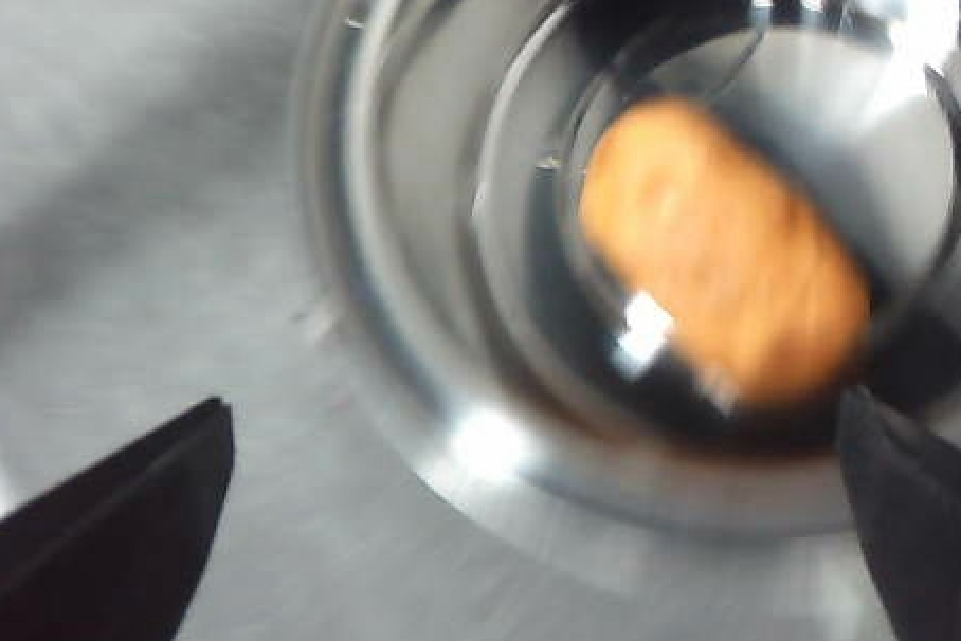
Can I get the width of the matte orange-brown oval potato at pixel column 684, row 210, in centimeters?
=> Approximately 4.9 centimeters.
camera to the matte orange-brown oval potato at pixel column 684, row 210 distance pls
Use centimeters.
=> Depth: 26.3 centimeters.
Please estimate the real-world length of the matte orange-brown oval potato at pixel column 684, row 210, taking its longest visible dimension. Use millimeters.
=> About 94 millimeters.
